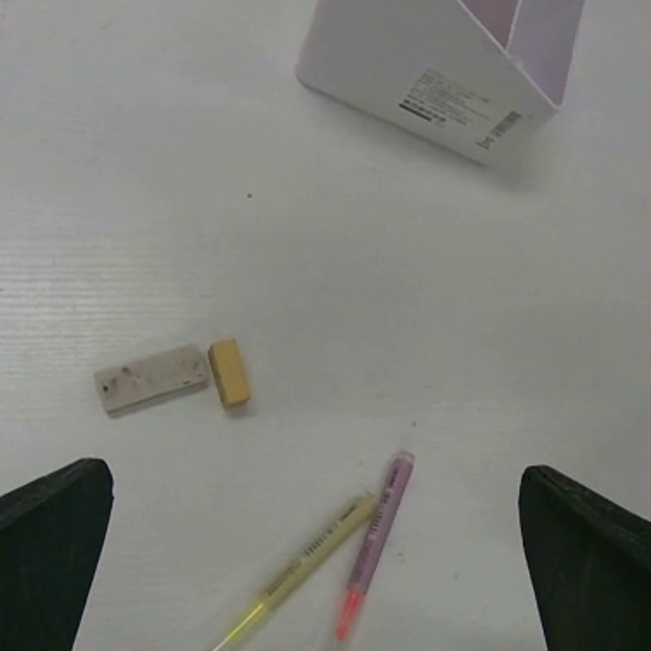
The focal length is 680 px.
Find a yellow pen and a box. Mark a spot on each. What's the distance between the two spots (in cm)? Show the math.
Yellow pen: at (333, 535), depth ≈ 35.6 cm
Box: at (456, 58), depth ≈ 35.0 cm
Difference across the image ≈ 25.8 cm
Depth difference = 35.6 - 35.0 = 0.6 cm
Straight-line distance = sqrt(difference across the image^2 + depth difference^2) = sqrt(25.8^2 + 0.6^2) = 25.8 cm
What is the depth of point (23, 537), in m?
0.110
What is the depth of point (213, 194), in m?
0.379
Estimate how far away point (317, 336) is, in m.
0.381
